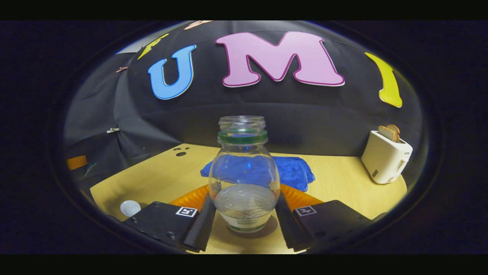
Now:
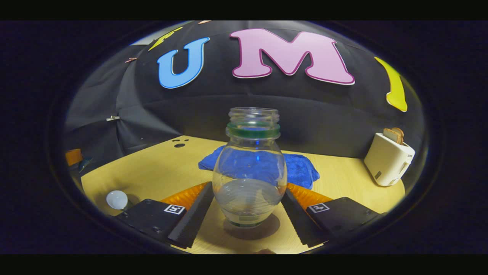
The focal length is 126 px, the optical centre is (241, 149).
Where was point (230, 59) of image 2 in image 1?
[218, 68]
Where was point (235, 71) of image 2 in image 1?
[224, 80]
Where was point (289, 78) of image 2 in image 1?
[278, 83]
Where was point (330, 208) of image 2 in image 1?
on the gripper
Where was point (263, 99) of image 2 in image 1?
[255, 106]
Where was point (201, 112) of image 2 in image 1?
[198, 121]
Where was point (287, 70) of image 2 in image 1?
[275, 76]
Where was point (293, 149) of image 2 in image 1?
[289, 151]
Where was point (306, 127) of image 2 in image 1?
[299, 130]
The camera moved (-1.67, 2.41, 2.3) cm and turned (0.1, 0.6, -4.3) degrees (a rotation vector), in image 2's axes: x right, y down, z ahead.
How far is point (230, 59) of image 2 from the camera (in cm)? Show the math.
In image 1: (218, 68)
Lens distortion: too large to triangulate
Depth by eye ≈ 30.6 cm
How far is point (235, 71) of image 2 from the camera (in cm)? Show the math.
In image 1: (224, 80)
Lens distortion: too large to triangulate
Depth by eye ≈ 32.6 cm
